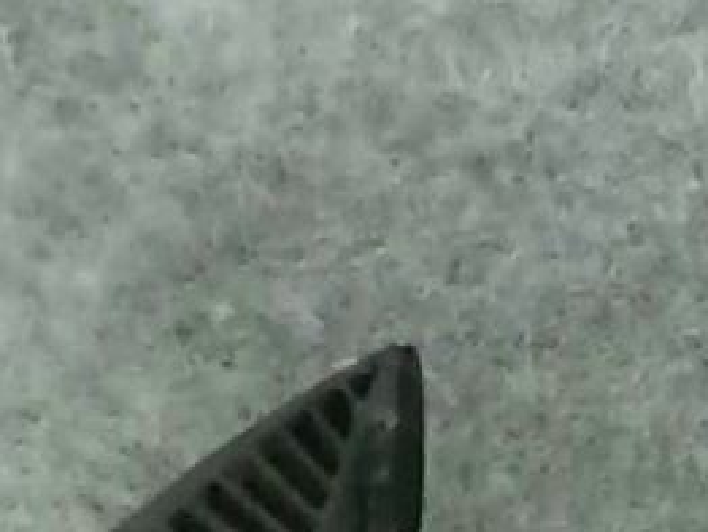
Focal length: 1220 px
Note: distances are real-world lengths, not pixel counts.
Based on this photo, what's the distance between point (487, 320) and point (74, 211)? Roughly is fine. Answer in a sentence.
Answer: Measured point to point, point (487, 320) and point (74, 211) are 48 mm apart.
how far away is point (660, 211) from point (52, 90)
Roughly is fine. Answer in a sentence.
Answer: The real-world distance between point (52, 90) and point (660, 211) is approximately 70 mm.
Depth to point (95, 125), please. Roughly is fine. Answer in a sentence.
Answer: Along the camera's viewing axis, point (95, 125) is 142 mm out.
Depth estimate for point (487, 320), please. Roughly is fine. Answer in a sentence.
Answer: The camera is separated from point (487, 320) by 138 mm.
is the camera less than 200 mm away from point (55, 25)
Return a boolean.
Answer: true
